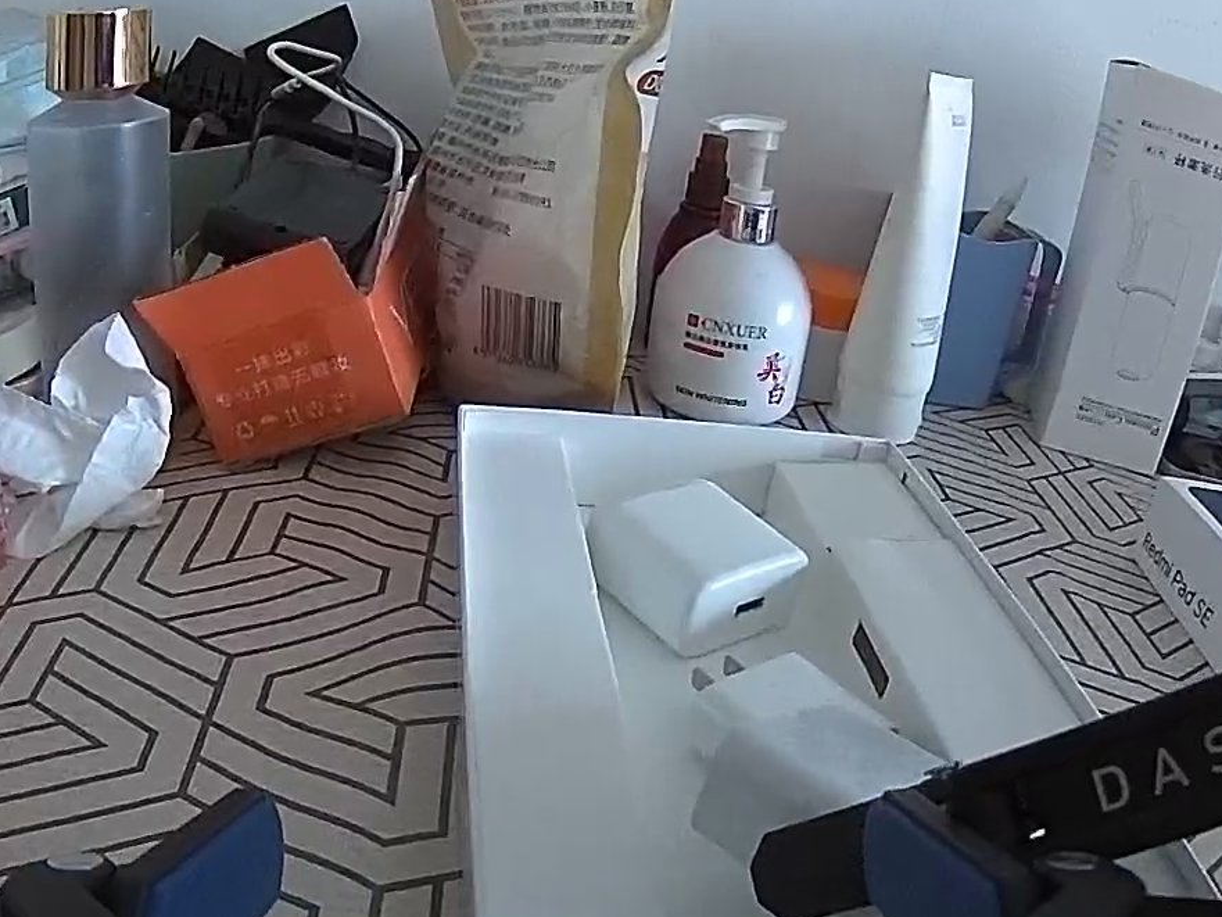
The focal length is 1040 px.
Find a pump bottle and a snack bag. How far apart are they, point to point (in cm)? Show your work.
Pump bottle: at (733, 303), depth ≈ 46.2 cm
Snack bag: at (552, 150), depth ≈ 37.4 cm
Offset across the image ≈ 9.0 cm
Depth offset = 46.2 - 37.4 = 8.8 cm
Distance = sqrt(offset across the image^2 + depth offset^2) = sqrt(9.0^2 + 8.8^2) = 12.6 cm
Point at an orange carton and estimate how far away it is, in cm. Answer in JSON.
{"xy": [282, 372], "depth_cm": 38.7}
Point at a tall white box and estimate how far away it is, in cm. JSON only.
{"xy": [1142, 261], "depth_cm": 46.1}
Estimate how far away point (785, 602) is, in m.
0.339
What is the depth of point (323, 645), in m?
0.316
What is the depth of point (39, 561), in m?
0.338
